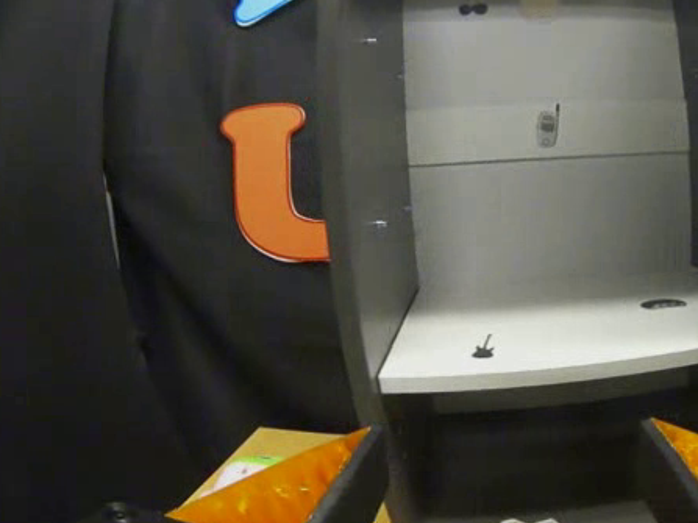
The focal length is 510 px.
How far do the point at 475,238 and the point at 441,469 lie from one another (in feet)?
0.980

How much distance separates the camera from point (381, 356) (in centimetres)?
35.9

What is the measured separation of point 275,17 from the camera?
2.512ft

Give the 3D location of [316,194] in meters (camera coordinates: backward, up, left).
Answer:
(-0.775, 0.116, 0.054)

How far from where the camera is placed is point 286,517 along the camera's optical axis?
105 mm

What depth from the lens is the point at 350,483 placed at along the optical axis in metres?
0.122

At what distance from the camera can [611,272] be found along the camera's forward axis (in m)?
0.517

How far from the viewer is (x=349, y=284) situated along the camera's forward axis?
0.318 m

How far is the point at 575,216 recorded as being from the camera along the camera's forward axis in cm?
51.6

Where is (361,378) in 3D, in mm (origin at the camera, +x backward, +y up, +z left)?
(-329, -88, -5)

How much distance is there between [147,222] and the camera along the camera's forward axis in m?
0.876

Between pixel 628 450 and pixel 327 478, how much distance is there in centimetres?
45.5

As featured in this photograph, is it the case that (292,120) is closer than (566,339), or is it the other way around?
(566,339)

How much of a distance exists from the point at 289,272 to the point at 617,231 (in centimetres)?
50.9

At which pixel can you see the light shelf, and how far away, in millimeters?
[591, 334], 340 millimeters

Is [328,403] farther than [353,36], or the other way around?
[328,403]

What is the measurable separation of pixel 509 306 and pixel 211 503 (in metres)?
0.403

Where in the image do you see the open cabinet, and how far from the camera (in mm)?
(542, 116), 503 mm

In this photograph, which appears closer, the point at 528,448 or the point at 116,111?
the point at 528,448
